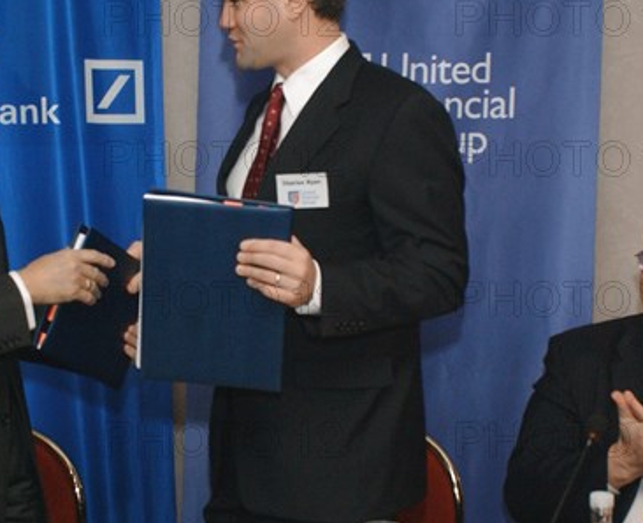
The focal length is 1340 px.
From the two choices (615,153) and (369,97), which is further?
(615,153)

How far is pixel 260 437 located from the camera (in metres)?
3.45

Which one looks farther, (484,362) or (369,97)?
(484,362)

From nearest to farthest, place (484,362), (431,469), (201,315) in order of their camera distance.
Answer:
(201,315) < (431,469) < (484,362)

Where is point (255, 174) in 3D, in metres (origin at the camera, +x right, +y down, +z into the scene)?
(-0.17, -0.22, 3.47)

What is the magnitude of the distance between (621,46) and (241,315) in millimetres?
2092

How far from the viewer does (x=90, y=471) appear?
455 centimetres

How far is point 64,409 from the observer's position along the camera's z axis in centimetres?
456

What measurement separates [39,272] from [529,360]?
1.98 metres

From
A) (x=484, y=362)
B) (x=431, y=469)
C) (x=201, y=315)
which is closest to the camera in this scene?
(x=201, y=315)

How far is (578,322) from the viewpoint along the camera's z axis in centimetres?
462

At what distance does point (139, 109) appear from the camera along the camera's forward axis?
4.47 metres

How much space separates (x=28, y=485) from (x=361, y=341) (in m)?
0.98

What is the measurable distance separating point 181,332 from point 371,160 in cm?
63

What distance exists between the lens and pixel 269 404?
11.3ft

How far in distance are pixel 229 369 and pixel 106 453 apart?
146 cm

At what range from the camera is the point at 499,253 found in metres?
4.59

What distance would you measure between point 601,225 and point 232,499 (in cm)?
184

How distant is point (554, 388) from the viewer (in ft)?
12.2

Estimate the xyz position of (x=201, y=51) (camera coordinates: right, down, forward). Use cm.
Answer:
(-40, -70, 450)

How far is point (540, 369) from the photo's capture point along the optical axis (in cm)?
465

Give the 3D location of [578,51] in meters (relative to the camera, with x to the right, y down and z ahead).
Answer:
(0.85, -0.69, 4.49)

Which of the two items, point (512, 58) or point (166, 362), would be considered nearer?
point (166, 362)
